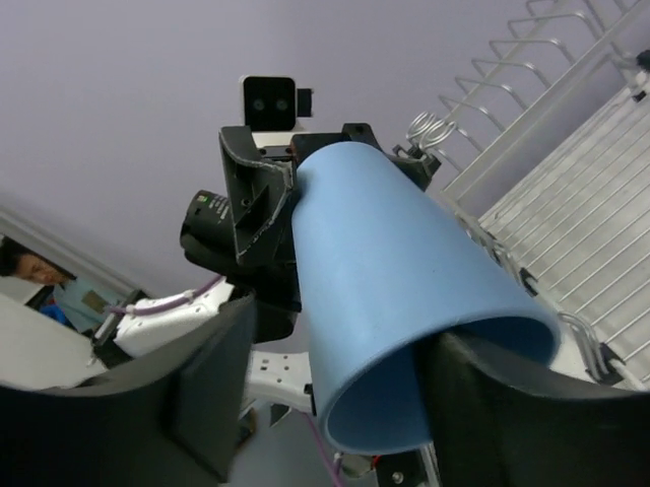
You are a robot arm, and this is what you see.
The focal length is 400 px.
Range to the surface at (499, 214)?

666 millimeters

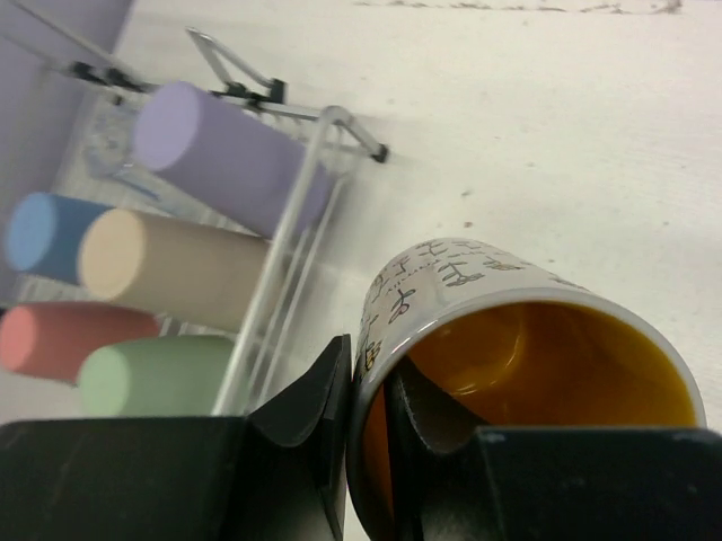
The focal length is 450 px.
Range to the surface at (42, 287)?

580 millimeters

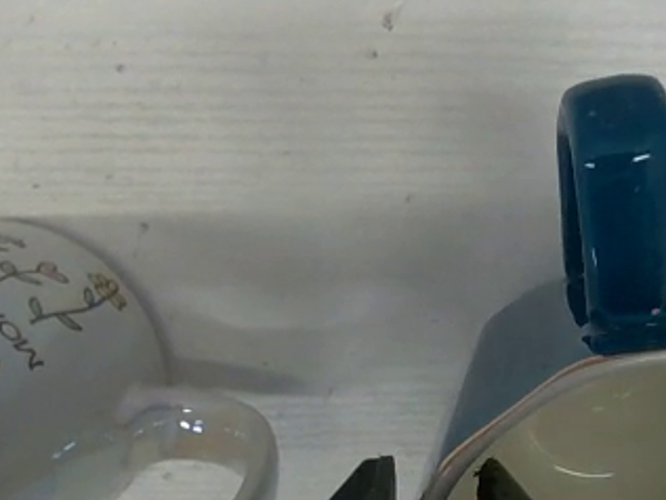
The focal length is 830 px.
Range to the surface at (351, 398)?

229 millimeters

